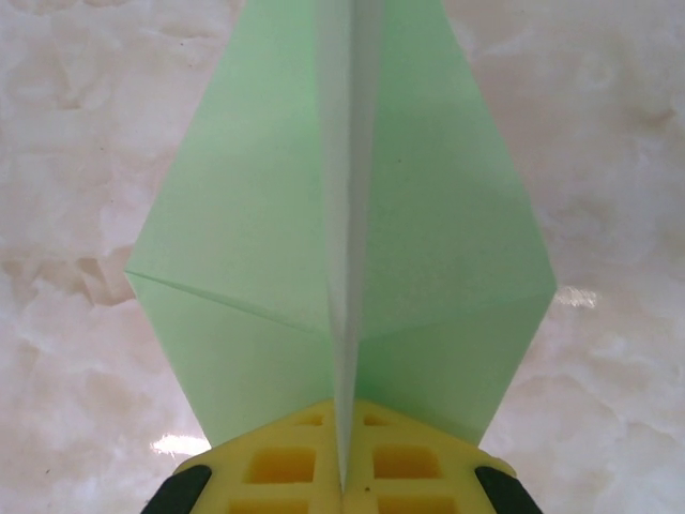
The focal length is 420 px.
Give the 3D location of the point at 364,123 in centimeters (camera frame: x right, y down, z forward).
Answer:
(0.5, -3.0, 9.2)

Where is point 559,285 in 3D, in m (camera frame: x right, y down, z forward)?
(0.084, 0.009, 0.163)

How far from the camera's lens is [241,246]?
89 millimetres

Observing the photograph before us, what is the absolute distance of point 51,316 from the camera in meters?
0.180

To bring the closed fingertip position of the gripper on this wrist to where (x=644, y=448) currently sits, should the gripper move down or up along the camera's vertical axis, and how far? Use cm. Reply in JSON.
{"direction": "down", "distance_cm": 3.7}

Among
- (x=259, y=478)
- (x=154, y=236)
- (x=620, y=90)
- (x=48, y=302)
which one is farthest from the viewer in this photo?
(x=48, y=302)

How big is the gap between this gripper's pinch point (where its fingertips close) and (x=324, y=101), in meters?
0.073

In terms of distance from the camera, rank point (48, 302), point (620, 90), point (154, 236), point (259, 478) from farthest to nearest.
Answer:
point (48, 302) > point (620, 90) > point (154, 236) > point (259, 478)

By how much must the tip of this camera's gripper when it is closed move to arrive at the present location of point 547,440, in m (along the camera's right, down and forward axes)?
(0.080, 0.035, 0.071)

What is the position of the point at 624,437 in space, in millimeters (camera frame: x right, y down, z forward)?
(109, 68, 162)

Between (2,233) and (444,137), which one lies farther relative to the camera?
(2,233)

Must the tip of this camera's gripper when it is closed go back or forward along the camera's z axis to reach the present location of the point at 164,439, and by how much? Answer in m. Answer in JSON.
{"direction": "forward", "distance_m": 0.084}

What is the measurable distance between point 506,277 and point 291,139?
5.7cm

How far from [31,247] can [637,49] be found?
25.8 cm

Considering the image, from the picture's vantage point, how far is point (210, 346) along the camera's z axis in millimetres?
90

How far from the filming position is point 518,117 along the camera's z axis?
16.2 cm

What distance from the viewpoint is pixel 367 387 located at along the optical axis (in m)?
0.091

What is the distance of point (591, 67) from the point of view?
6.28 inches

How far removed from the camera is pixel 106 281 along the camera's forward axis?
0.178 meters

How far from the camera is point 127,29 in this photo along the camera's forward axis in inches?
6.85

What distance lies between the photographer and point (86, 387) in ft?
0.589

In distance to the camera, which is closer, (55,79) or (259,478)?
(259,478)

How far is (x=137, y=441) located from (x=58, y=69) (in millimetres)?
162

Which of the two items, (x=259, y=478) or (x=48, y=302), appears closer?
(x=259, y=478)

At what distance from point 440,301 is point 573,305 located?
0.105 metres

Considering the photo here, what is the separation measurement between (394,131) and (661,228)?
0.134m

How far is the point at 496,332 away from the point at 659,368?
0.123 meters
